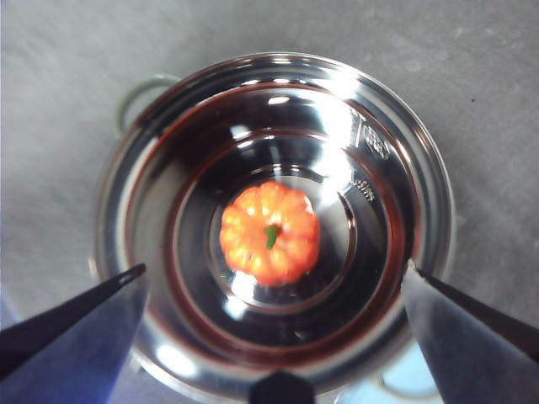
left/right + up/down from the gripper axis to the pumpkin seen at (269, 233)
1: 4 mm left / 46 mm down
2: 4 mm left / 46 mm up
1
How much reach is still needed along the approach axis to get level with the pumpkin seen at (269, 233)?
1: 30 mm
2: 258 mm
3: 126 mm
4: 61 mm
3
